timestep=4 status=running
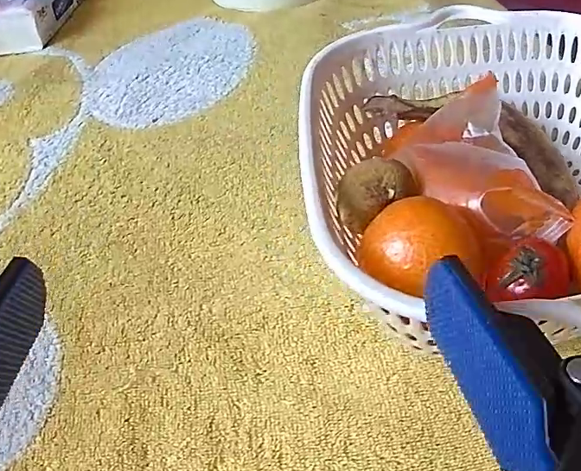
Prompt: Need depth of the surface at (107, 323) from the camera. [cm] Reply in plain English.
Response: About 22.2 cm.

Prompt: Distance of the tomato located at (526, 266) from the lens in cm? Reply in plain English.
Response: Looks like 14.4 cm.

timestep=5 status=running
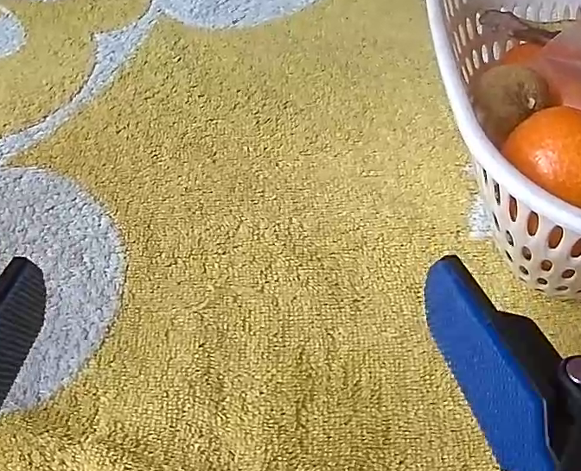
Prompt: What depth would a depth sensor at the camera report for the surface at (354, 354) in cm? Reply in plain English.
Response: Roughly 16.6 cm from the viewpoint.

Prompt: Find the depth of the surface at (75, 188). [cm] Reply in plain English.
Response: Approximately 22.0 cm.

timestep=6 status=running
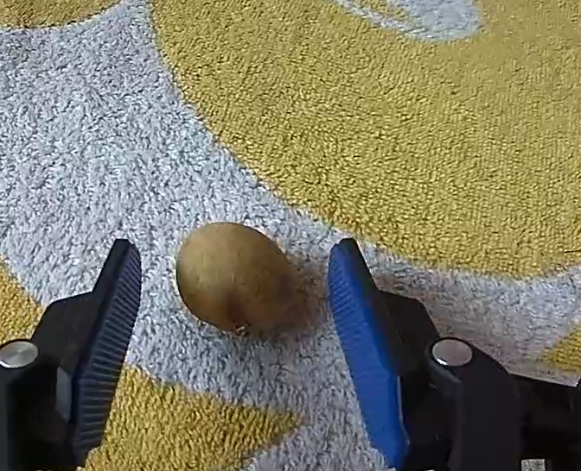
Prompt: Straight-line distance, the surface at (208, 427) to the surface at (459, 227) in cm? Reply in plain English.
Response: Around 8.5 cm, point to point.

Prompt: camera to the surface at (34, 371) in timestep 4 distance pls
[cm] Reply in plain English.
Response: The depth is 20.5 cm.

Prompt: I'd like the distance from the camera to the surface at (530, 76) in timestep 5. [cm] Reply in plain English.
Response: About 14.4 cm from the camera.

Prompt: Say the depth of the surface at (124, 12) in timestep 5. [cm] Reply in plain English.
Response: Approximately 31.4 cm.

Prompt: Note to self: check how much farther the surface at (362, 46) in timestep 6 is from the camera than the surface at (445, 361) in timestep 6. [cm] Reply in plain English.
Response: 9.3 cm.

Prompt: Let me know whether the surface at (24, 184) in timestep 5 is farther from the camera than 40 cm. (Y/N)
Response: N

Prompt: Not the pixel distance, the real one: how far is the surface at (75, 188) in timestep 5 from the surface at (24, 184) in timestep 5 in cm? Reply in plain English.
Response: 2.8 cm or so.

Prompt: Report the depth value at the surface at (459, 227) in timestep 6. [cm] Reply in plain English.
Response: The depth is 14.6 cm.

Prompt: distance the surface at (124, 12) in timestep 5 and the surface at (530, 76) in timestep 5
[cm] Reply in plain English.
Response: My estimate is 26.9 cm.

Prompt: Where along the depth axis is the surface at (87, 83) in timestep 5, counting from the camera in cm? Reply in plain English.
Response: I'd estimate 26.9 cm.

